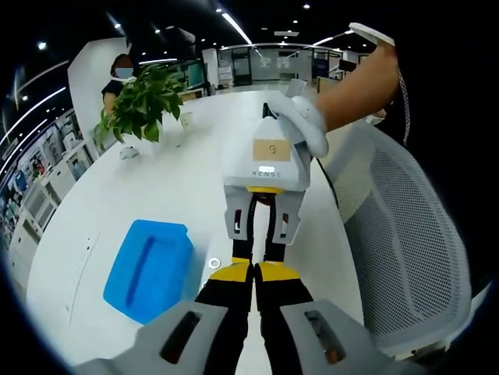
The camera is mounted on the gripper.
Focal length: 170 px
**Question:** Reading the photo right to left like a line of Arabic text, do you come to the blue container @ 144,285 before or after the photo's centre?
**Answer:** after

**Question:** With columns numbered from the left edge, is the column shift that would bring the blue container @ 144,285 to the centre positive or negative?
**Answer:** positive

